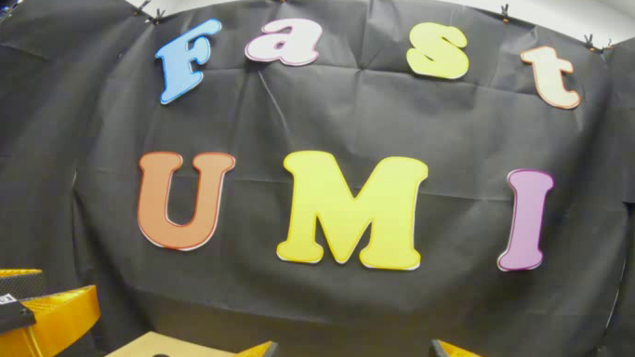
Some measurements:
lens-to-spot at (x=584, y=177) distance (metres): 0.675
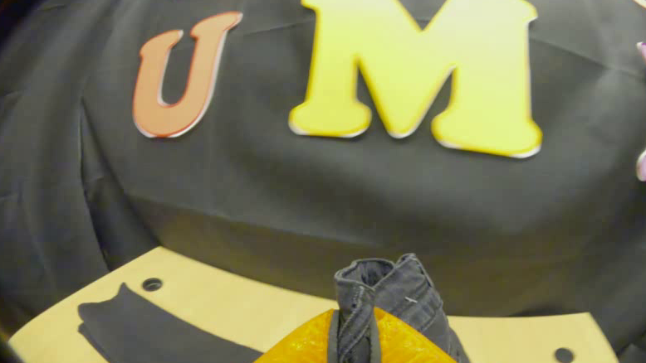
lens-to-spot at (x=289, y=4) distance (metres): 0.402
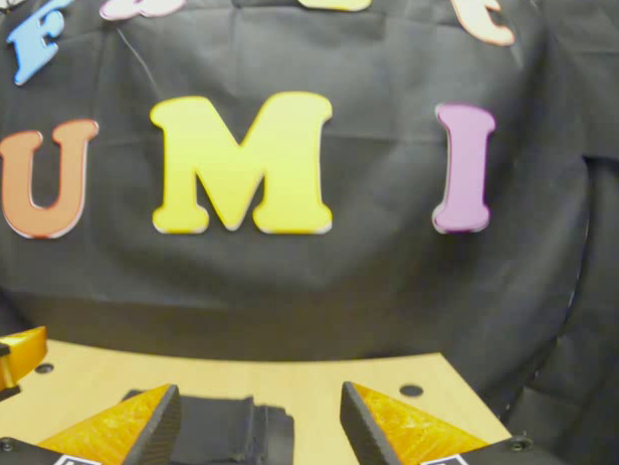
lens-to-spot at (x=299, y=209) distance (metres): 0.637
